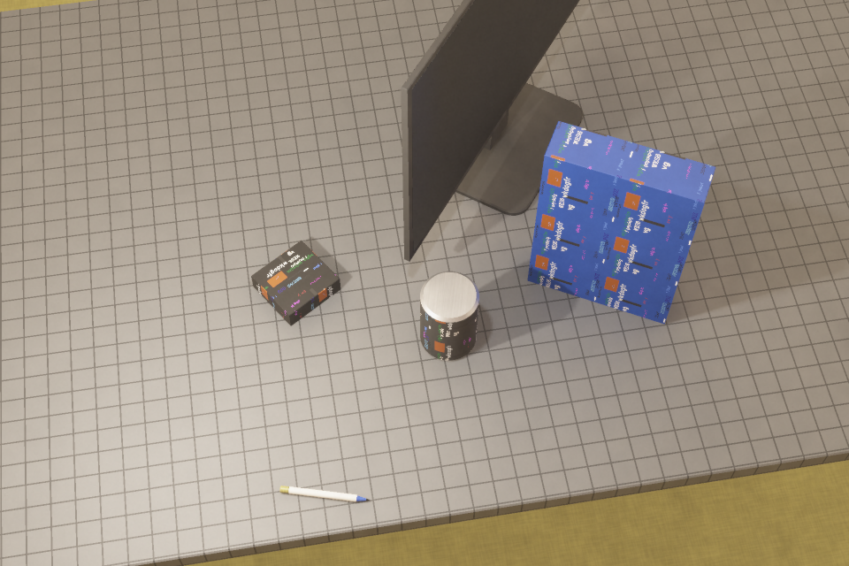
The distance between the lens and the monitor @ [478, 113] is 1.69 metres.
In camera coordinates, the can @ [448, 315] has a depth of 1.61 metres.
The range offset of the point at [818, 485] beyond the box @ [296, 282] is 0.65 metres.
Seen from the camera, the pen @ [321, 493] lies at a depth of 1.59 metres.
